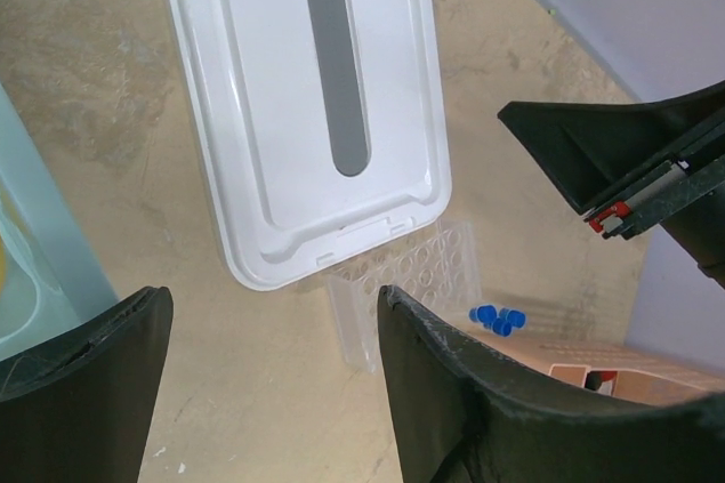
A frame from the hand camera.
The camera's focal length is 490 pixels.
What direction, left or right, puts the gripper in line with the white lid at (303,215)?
right
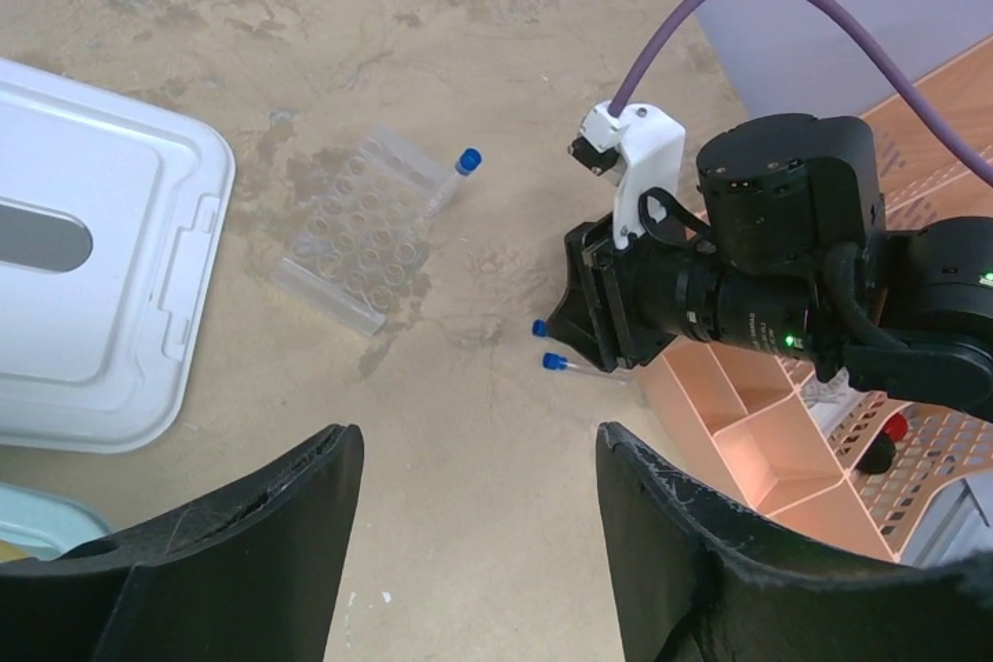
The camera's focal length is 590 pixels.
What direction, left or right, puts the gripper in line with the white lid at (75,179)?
left
